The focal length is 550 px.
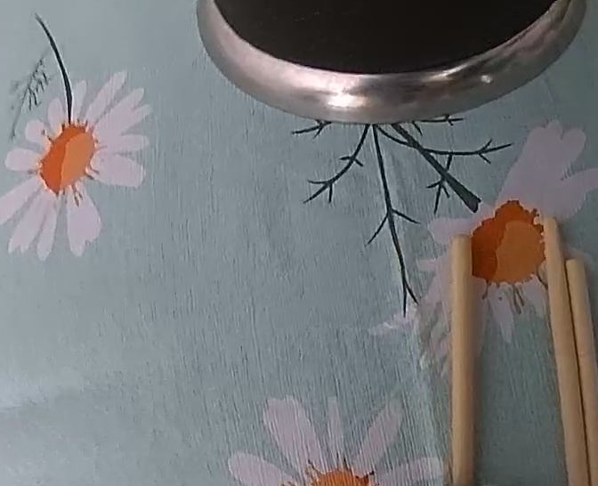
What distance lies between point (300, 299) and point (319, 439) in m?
0.034

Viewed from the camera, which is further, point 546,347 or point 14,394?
point 14,394

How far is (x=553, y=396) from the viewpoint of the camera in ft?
0.376

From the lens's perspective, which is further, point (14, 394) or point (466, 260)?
point (14, 394)

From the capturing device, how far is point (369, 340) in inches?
5.05

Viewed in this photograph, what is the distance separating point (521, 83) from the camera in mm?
139

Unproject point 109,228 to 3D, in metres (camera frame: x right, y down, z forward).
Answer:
(-0.055, -0.006, 0.153)

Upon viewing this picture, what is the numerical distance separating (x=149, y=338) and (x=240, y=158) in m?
0.053

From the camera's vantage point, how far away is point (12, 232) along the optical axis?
163 millimetres

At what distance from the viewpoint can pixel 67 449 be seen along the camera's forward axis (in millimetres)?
139

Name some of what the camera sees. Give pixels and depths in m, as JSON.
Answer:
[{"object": "daisy tablecloth", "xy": [178, 326], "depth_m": 0.140}]

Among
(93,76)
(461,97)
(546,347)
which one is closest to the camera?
(546,347)

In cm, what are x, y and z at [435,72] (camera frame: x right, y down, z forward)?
(3.3, -4.5, 13.6)

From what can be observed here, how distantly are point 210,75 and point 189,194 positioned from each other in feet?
0.126

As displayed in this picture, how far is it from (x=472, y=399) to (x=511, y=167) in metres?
0.059

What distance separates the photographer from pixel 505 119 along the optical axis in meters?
0.137

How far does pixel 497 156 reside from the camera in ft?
0.440

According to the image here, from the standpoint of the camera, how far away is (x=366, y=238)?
0.136 m
